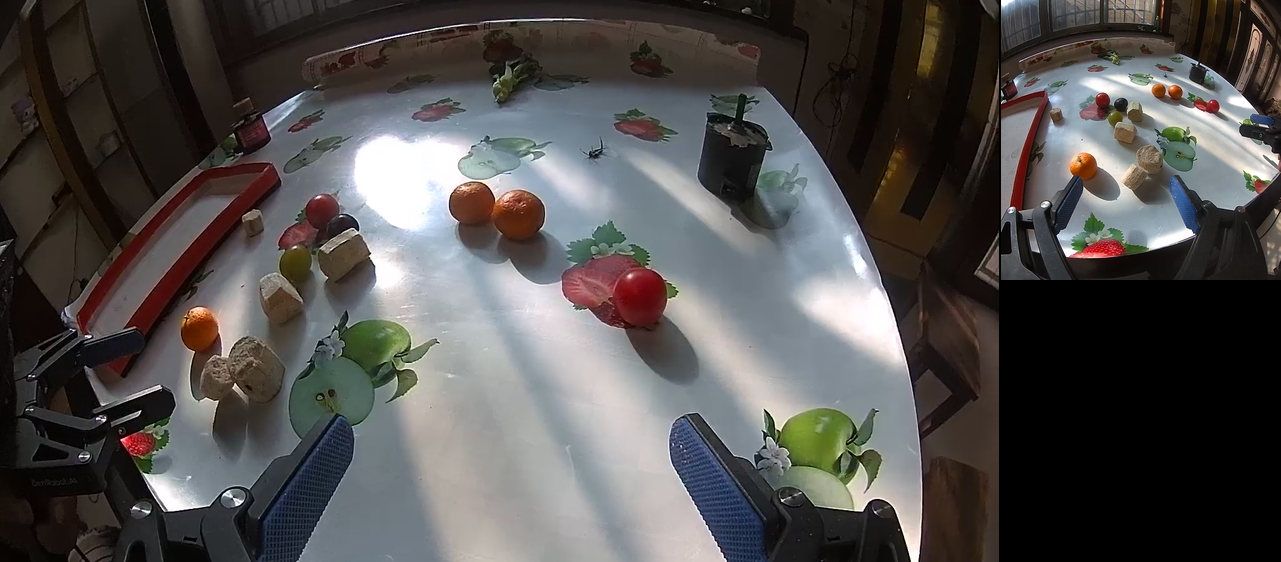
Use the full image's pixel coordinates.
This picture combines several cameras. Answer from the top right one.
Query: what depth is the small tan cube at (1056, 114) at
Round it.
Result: Around 21 centimetres
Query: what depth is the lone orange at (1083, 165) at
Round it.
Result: Around 14 centimetres
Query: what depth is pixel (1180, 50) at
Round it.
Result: Around 128 centimetres
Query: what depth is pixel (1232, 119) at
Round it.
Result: Around 30 centimetres
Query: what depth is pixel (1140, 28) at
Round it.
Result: Around 103 centimetres
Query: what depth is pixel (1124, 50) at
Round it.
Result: Around 58 centimetres
